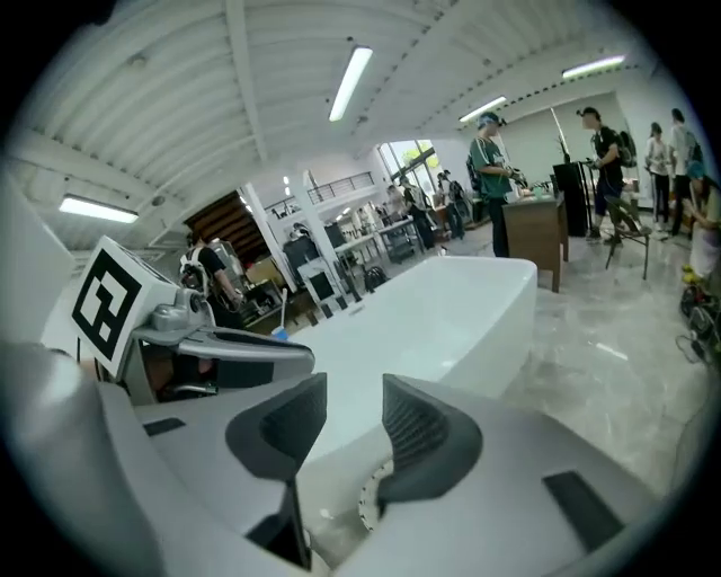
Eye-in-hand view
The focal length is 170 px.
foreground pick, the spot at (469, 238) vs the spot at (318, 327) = spot at (318, 327)
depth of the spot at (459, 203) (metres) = 3.09
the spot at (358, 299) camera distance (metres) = 1.01
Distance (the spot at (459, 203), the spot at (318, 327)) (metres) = 3.87
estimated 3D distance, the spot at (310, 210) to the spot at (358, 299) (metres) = 2.46
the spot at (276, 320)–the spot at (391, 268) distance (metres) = 2.35
